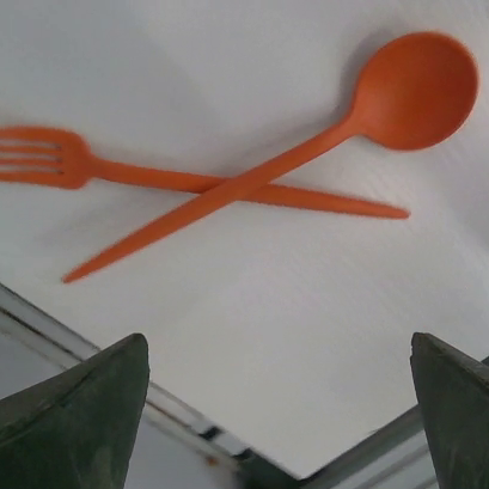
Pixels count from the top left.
Operator: whats the distance gripper tips -> the slim orange utensil at pixel (20, 154)
Roughly is fine.
Robot: The fingertips are 13 cm from the slim orange utensil at pixel (20, 154).
Operator: Along the approach direction, how far is the orange spoon at pixel (416, 90) past the fingertips? Roughly is fine.
Robot: 9 cm in the pointing direction.
Operator: In the left-right direction, how far is the orange spoon at pixel (416, 90) from the fingers? Roughly is fine.
Robot: My estimate is 5 cm to the right.
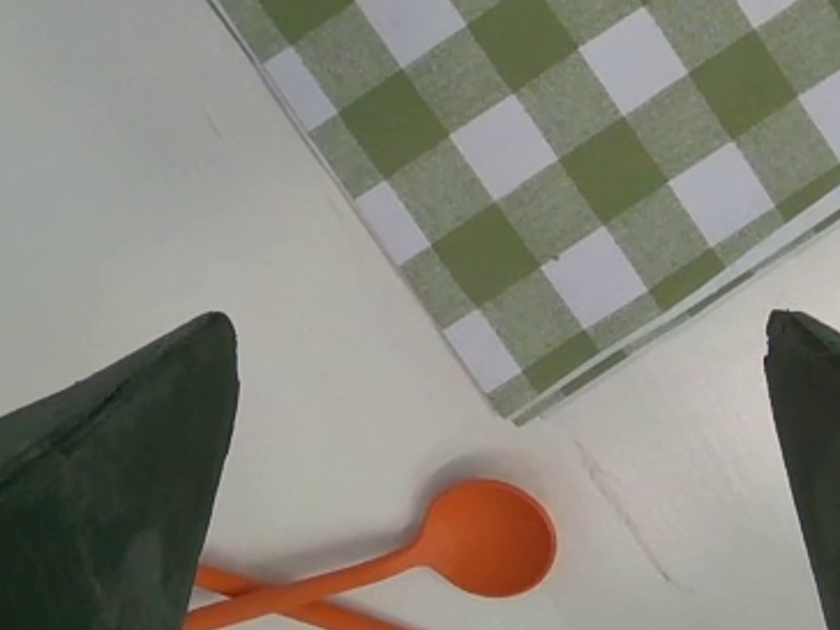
Operator: whats the distance gripper tips -> the spoon at pixel (488, 536)
Roughly is fine.
Robot: The fingertips are 17 cm from the spoon at pixel (488, 536).
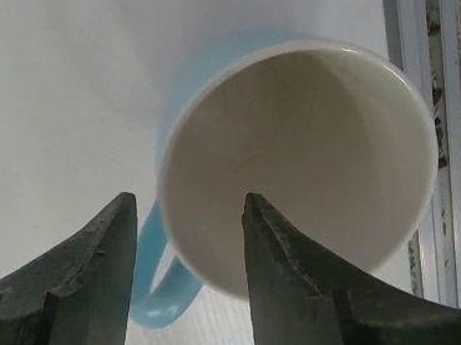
Operator: whats the distance gripper tips -> the light blue mug at pixel (299, 120)
Roughly is fine.
Robot: The fingertips are 9 cm from the light blue mug at pixel (299, 120).
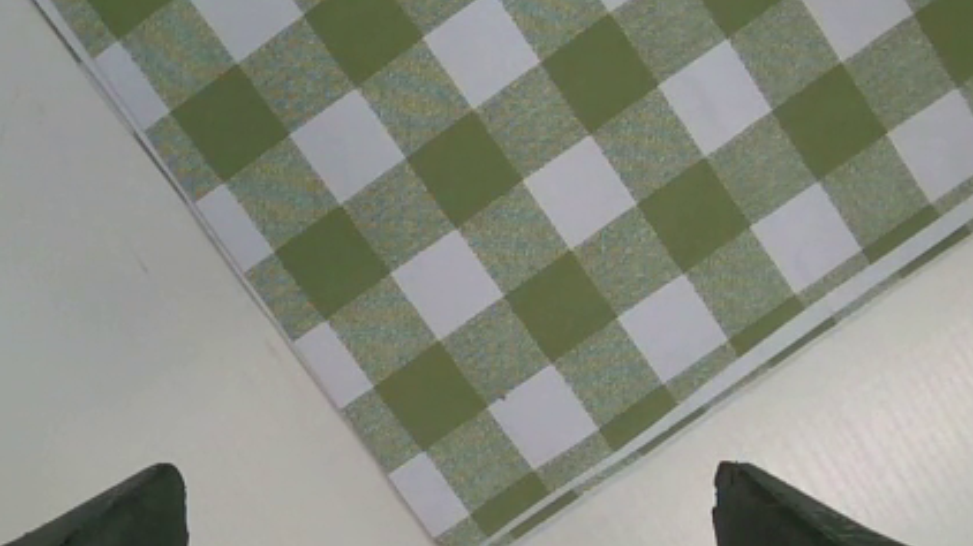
Operator: whats the distance gripper tips -> the cloth at pixel (554, 116)
Roughly is fine.
Robot: The fingertips are 15 cm from the cloth at pixel (554, 116).
